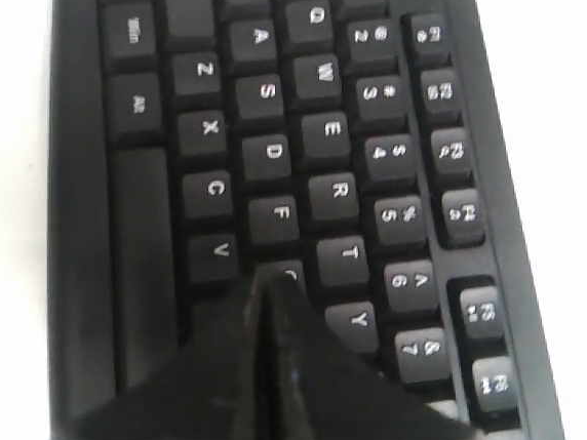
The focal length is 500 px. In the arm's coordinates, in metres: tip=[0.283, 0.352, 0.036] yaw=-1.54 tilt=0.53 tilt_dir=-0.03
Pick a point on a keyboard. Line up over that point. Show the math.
Keyboard: at (266, 122)
Going straight down, the gripper lands at: (258, 327)
Gap right in the image ≈ 0.002 m
Gap up in the image ≈ 0.062 m
Image right, in the arm's axes = (cos(yaw), sin(yaw)) = (cos(-1.54), sin(-1.54)) = (0.031, -1.000)
Image up, in the arm's axes = (-sin(yaw), cos(yaw)) = (1.000, 0.031)
Move = gap right × image right + gap up × image up = 0.002 × (0.031, -1.000) + 0.062 × (1.000, 0.031) = (0.062, 0.000) m
Goal = tip + move = (0.283, 0.352) + (0.062, 0.000) = (0.345, 0.352) m
Distance to move = √(0.062² + 0.000²) = 0.062 m
Lined up before moving (within 0.02 m)? 0.062 ≥ 0.02, so no
